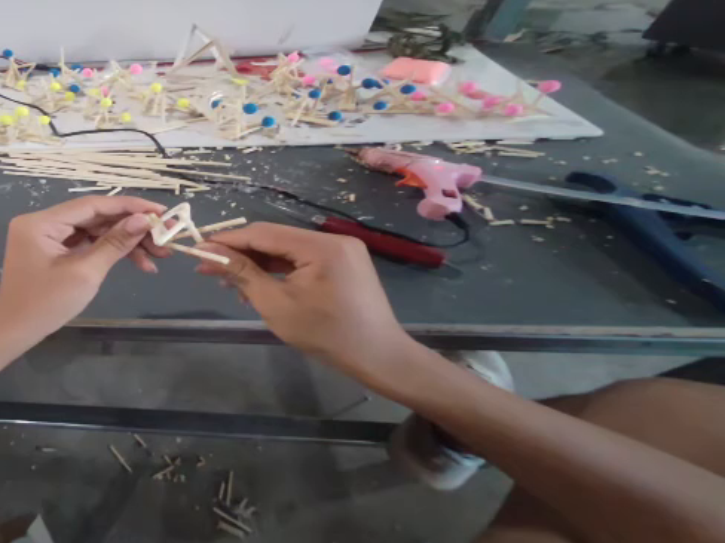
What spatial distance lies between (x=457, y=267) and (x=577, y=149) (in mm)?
293

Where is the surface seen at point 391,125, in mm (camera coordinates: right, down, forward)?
(41, -230, 640)

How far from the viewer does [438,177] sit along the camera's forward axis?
52.9 cm

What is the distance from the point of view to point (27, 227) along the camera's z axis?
0.221 meters

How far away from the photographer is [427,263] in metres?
0.466

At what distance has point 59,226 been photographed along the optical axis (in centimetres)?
23.6

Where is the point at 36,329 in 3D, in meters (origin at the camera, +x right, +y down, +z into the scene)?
(-0.166, 0.053, 0.236)

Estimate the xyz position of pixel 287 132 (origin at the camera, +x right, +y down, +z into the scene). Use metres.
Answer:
(-0.067, -0.214, 0.581)

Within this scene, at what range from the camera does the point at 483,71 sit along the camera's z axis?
31.39 inches

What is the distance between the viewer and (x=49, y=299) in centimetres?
23.2

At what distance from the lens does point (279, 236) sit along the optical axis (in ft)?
0.912

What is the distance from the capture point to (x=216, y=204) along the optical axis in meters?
0.474

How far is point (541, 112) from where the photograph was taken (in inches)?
26.61

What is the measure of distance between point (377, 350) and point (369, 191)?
11.74 inches

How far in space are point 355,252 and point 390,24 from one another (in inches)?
31.33

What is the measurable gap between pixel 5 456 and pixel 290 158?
2.999ft

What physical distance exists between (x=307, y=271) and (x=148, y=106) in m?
0.450
